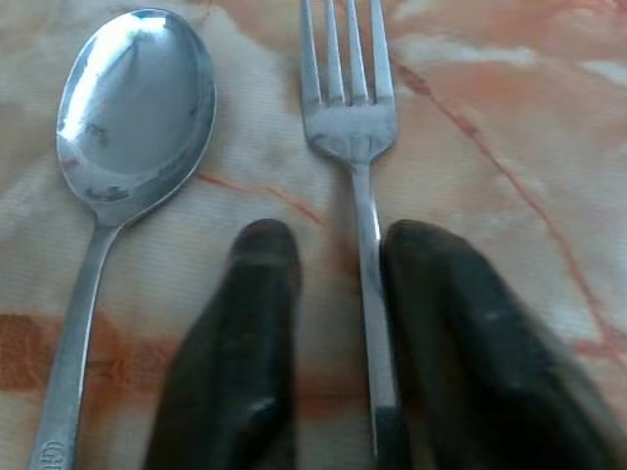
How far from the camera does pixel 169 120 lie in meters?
0.126

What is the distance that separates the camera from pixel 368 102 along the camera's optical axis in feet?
0.415

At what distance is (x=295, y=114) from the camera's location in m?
0.128

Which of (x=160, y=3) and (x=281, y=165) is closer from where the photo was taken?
(x=281, y=165)

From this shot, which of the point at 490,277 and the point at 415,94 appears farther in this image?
the point at 415,94

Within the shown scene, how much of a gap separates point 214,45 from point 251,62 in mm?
14

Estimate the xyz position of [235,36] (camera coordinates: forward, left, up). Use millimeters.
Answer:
(144, 22, 58)

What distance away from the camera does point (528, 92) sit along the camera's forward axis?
0.428ft

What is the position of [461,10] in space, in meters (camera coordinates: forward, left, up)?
(0.149, -0.043, 0.066)

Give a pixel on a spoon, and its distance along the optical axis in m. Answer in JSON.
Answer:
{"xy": [136, 113], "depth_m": 0.129}

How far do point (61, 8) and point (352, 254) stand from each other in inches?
5.24

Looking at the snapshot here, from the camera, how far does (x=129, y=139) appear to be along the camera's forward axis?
126 millimetres

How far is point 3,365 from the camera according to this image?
0.329 feet

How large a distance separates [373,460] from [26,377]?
0.067 meters

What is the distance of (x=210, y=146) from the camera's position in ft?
0.406

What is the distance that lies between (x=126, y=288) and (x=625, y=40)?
141 mm

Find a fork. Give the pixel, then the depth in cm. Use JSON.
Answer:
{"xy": [350, 94], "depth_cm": 12.9}

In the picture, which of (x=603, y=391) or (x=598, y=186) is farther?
(x=598, y=186)

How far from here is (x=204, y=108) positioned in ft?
0.412
